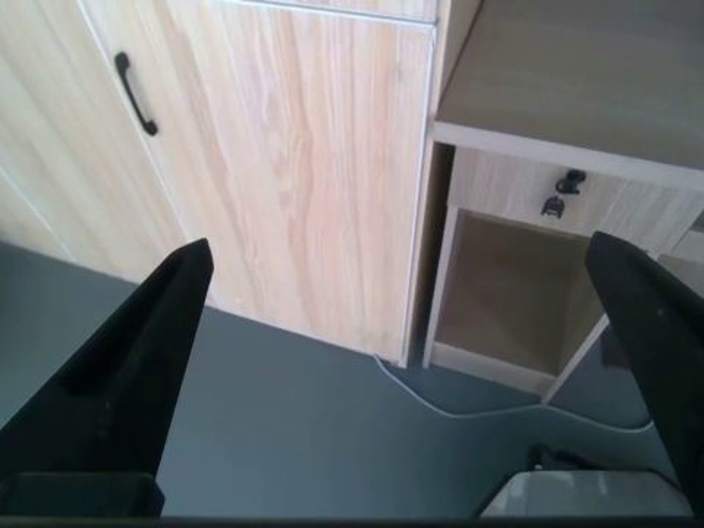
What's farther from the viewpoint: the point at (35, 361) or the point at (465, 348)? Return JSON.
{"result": "point at (35, 361)"}

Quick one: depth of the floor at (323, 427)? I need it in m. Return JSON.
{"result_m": 1.091}

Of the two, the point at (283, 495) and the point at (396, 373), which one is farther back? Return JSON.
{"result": "point at (396, 373)"}

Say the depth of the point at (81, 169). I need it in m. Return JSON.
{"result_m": 0.916}

